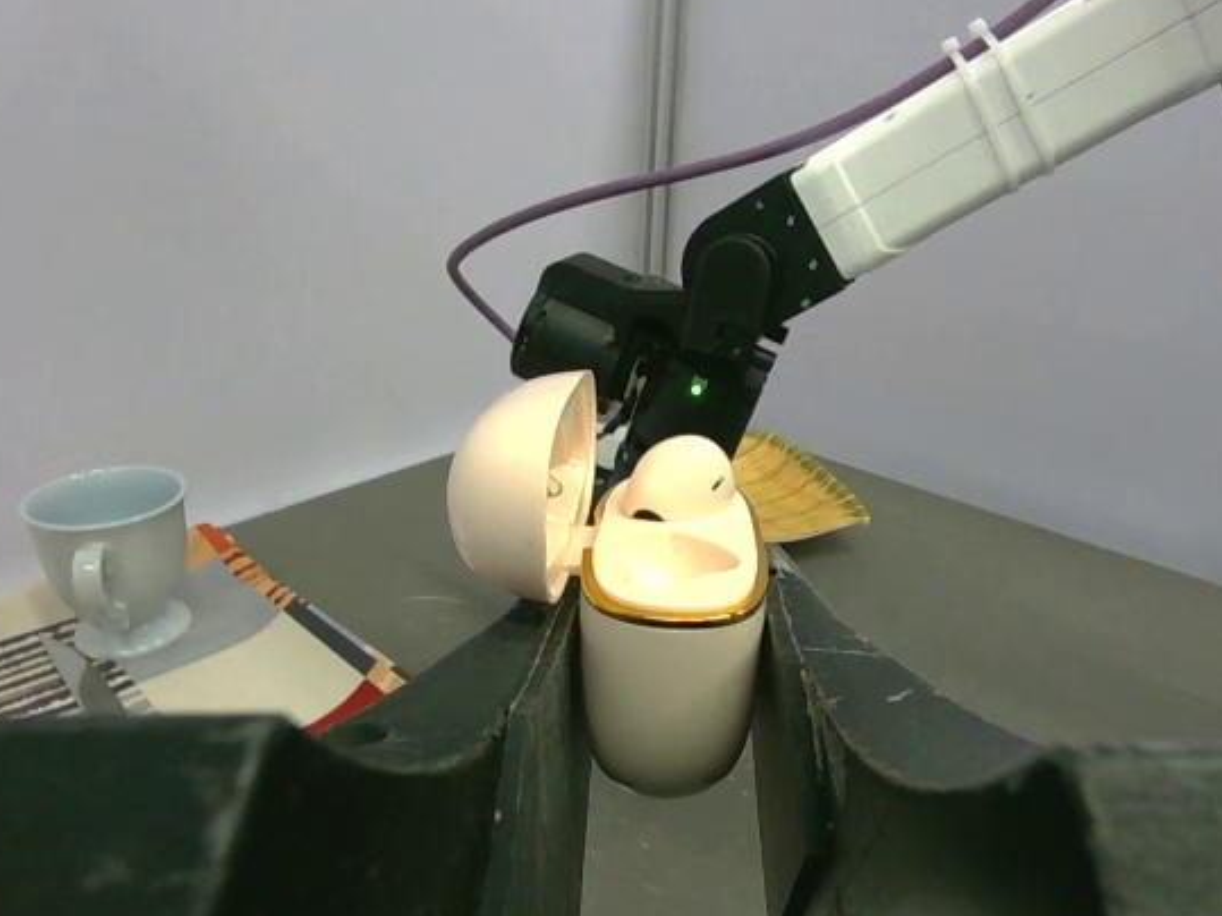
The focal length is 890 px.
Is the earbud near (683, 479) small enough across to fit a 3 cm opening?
Yes.
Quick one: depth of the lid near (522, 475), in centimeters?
Roughly 10.1 cm from the viewpoint.
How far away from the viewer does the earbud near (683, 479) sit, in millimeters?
The camera is 122 mm from the earbud near (683, 479).
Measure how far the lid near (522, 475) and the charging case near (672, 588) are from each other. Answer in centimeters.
My estimate is 2.2 cm.
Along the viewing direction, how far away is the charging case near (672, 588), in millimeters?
Around 106 mm.
